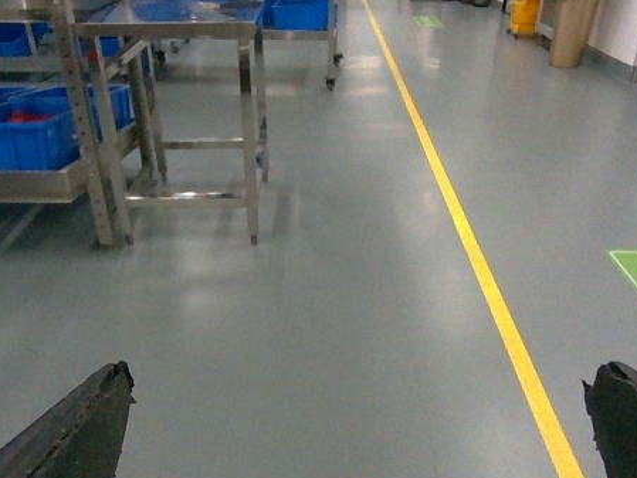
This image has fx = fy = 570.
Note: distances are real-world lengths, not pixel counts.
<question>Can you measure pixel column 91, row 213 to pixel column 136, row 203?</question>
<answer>About 42 cm</answer>
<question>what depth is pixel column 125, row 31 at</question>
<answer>About 170 cm</answer>
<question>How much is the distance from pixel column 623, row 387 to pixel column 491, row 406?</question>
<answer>About 144 cm</answer>
